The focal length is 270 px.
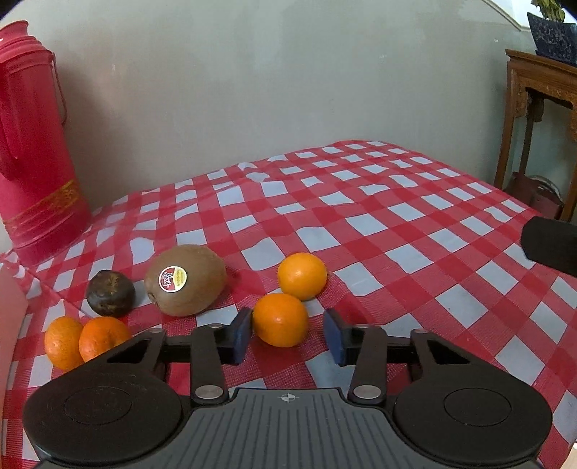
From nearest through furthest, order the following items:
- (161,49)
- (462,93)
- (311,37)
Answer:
1. (161,49)
2. (311,37)
3. (462,93)

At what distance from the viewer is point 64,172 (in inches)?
10.32

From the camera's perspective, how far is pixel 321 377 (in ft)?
0.44

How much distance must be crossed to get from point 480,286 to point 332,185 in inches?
8.62

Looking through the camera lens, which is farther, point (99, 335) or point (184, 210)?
point (184, 210)

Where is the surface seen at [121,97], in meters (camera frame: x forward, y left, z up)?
(0.320, 0.268, 0.245)

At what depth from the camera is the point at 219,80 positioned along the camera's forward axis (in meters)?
0.37

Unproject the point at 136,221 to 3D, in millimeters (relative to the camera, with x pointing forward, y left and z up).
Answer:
(306, 194, 36)

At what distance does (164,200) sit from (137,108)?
0.571 ft

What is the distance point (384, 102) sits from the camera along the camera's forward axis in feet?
1.66

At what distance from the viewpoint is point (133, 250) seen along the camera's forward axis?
247mm

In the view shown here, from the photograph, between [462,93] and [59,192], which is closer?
[59,192]

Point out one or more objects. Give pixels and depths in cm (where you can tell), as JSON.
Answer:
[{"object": "red-and-white checked cloth", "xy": [361, 224], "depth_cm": 25.9}, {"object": "tall red thermos", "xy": [36, 144]}, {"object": "kiwi", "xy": [186, 280], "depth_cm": 15.7}, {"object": "dark round fruit", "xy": [111, 293], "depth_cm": 17.1}]

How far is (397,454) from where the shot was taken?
1.53 inches

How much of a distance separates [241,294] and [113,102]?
1.268 feet

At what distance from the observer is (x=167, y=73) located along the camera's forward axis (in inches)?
13.12

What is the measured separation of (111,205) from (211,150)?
193mm

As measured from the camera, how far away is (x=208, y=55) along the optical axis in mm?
342
